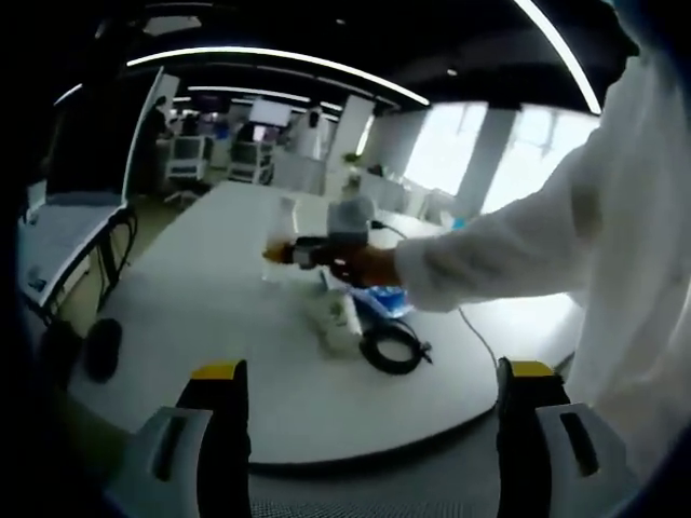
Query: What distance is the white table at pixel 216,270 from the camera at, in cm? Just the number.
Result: 39.9
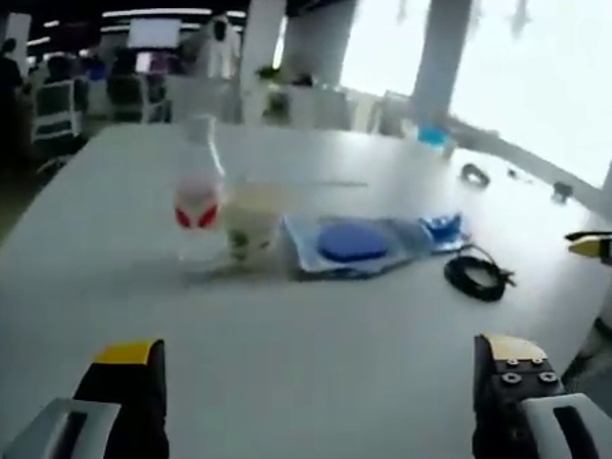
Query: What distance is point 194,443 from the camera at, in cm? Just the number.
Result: 16.1
